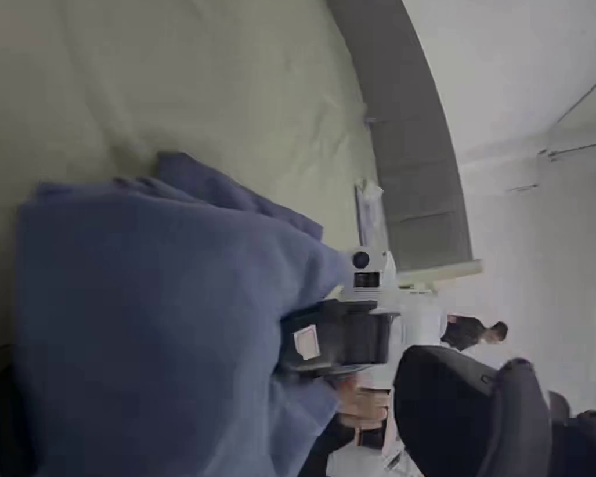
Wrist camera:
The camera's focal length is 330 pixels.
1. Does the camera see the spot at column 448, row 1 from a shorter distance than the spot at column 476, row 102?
yes
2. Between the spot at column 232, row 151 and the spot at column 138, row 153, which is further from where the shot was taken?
That's the spot at column 232, row 151.
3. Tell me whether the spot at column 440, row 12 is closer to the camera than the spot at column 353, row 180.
no
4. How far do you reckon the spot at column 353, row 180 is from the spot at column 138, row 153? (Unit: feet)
Somewhere around 2.1 ft.
